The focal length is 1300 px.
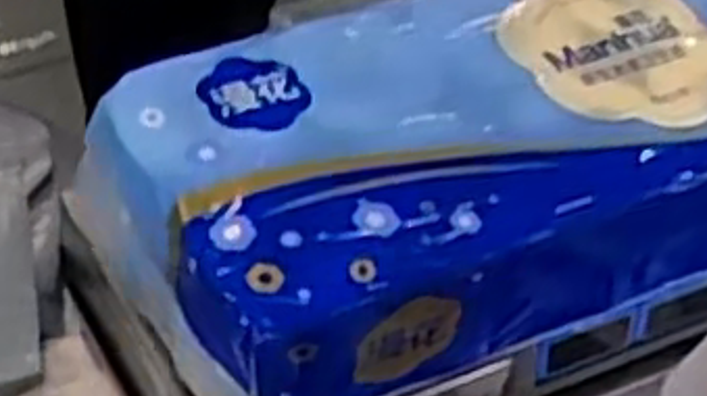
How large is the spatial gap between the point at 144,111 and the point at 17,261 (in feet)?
0.561

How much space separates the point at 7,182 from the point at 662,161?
0.448m

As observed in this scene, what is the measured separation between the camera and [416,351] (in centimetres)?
73.5

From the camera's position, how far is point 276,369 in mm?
674

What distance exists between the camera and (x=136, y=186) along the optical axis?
721 mm

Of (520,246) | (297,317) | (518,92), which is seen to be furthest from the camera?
(518,92)

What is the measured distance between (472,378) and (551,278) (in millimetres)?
85

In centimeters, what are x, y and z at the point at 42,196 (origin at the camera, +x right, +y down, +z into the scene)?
(-22.3, -0.1, 91.8)

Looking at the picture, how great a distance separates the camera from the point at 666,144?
0.785 meters

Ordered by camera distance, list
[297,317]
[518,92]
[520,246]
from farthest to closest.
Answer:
1. [518,92]
2. [520,246]
3. [297,317]

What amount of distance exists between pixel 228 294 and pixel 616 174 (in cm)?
24.7

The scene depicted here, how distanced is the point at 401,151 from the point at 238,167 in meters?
0.095

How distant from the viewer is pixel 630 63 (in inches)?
32.61

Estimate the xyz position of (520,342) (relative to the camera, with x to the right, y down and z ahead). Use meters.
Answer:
(0.100, 0.087, 0.794)

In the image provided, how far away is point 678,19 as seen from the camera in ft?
2.874

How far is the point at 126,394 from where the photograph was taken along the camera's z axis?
32.85 inches

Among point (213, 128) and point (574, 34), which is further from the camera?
point (574, 34)

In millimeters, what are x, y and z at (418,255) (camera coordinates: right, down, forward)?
(34, 30, 690)

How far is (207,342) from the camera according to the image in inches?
26.88

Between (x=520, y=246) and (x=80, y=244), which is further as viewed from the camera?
(x=80, y=244)

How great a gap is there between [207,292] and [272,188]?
7.3cm

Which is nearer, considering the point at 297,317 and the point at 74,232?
the point at 297,317

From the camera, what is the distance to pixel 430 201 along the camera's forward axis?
28.15 inches
